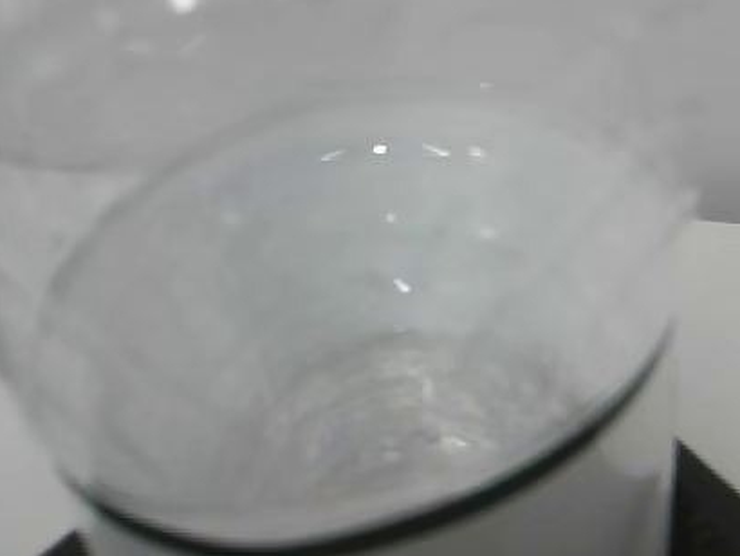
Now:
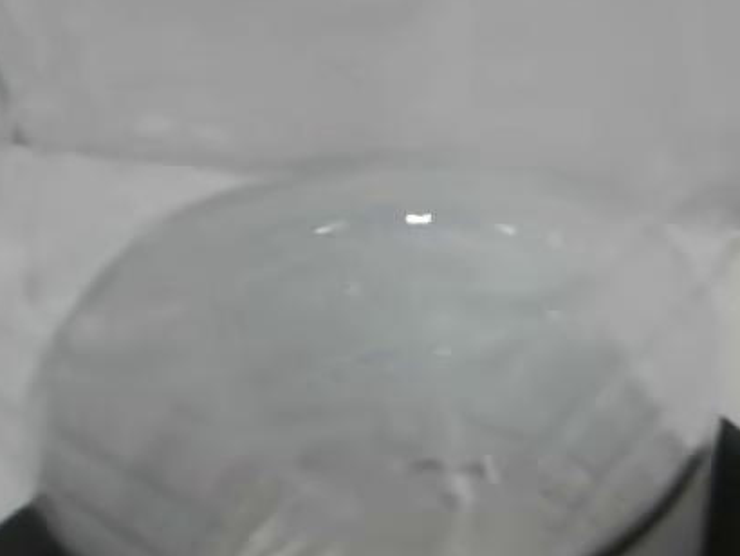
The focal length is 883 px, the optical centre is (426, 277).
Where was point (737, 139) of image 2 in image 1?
[687, 135]
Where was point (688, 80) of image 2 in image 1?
[637, 82]
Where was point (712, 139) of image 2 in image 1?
[663, 136]
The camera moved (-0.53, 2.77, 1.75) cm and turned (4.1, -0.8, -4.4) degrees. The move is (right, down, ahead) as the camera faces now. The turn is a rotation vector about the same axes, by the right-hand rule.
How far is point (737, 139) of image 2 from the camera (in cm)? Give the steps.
Match in image 1: (687, 135)
Lens distortion: small
Corrected for the turn = (687, 135) rotated by (-4.1, 0.8, 4.4) degrees = (706, 219)
Disparity in y = 219 - 139 = 80 px
Pixels from centre = 219 - 277 = -58 px
Depth = (focal length · move down - pixels from centre · move ahead) / disparity = (883 · 2.77 - (-58) · 1.75) / 80 = (2445.91 - (-101.5)) / 80 = 2547.41 / 80 = 31.8 cm
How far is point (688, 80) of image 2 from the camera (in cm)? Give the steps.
Match in image 1: (637, 82)
Lens distortion: small
Corrected for the turn = (637, 82) rotated by (-4.1, 0.8, 4.4) degrees = (659, 164)
Disparity in y = 164 - 80 = 84 px
Pixels from centre = 164 - 277 = -113 px
Depth = (focal length · move down - pixels from centre · move ahead) / disparity = (883 · 2.77 - (-113) · 1.75) / 84 = (2445.91 - (-197.75)) / 84 = 2643.66 / 84 = 31.5 cm
